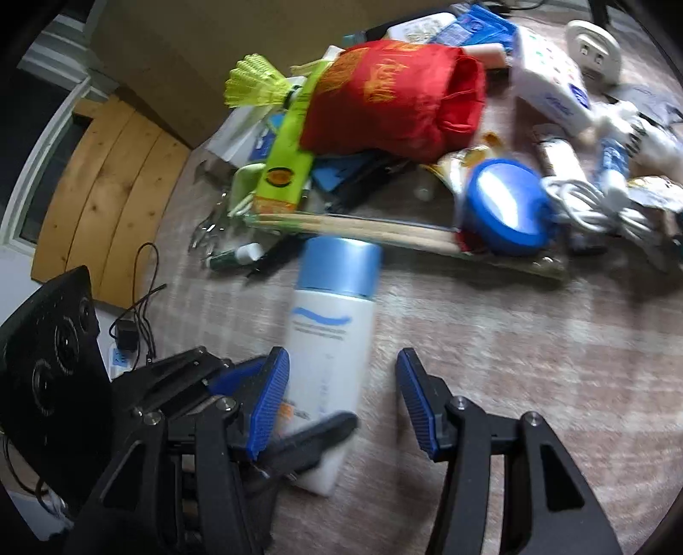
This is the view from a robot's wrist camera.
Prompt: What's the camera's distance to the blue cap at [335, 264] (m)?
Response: About 0.125 m.

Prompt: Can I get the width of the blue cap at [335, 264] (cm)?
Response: About 2.7 cm.

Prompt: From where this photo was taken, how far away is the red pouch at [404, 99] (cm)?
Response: About 10.6 cm.

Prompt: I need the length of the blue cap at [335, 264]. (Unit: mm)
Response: About 40 mm.

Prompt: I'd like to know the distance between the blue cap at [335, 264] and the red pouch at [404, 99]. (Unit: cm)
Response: About 9.3 cm.

